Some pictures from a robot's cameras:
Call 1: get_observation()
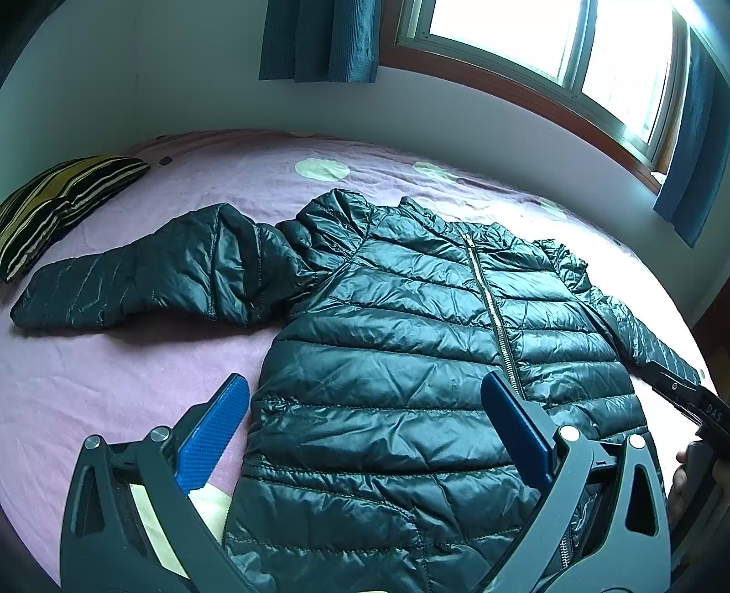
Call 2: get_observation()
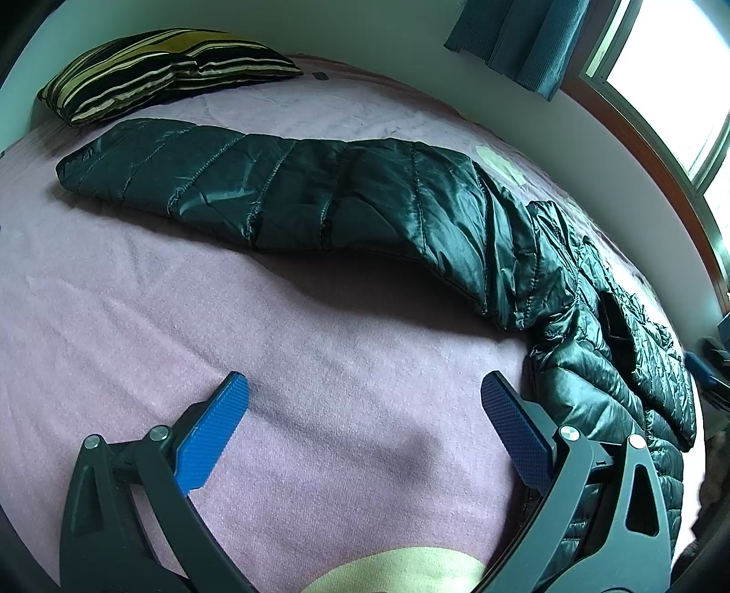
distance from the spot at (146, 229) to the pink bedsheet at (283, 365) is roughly 12.0 cm
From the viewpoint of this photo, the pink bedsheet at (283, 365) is 11.7 cm away.
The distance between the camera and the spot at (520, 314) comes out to 17.0 cm.
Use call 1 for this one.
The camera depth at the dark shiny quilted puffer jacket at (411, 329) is 23.8 cm.
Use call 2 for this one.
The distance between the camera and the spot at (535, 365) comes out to 16.1 cm.
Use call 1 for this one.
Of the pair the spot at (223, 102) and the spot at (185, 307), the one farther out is the spot at (223, 102).
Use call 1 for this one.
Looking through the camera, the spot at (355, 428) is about 16.3 cm away.
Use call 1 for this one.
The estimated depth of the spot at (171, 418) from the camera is 16.3 cm.
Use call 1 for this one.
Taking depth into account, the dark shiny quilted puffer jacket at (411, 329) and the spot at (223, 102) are 80.2 cm apart.
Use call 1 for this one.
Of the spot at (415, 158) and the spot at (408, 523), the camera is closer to the spot at (408, 523).
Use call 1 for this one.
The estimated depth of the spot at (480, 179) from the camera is 64.6 cm.
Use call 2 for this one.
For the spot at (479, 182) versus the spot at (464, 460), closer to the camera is the spot at (464, 460).
